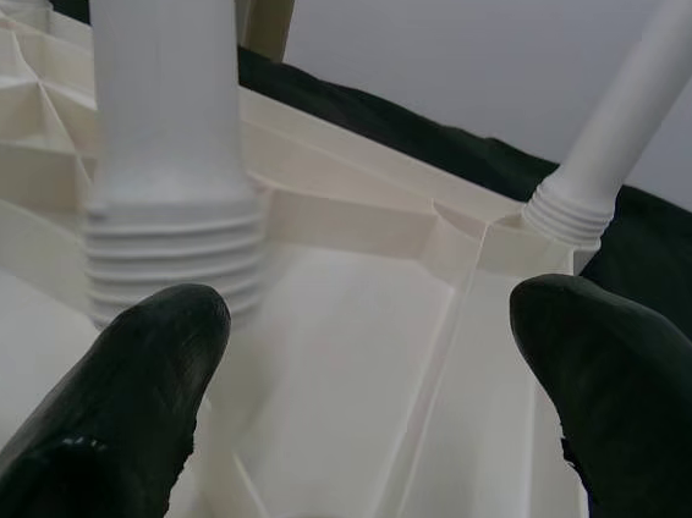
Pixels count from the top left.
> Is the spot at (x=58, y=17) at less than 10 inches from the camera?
no
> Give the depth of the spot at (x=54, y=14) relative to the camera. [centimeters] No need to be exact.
about 40 centimeters
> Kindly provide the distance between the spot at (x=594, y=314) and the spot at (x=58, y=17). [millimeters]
about 469 millimeters
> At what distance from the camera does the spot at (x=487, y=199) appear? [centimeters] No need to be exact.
about 30 centimeters
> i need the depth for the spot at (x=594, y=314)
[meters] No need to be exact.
about 0.08 meters
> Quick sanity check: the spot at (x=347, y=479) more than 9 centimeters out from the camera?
yes
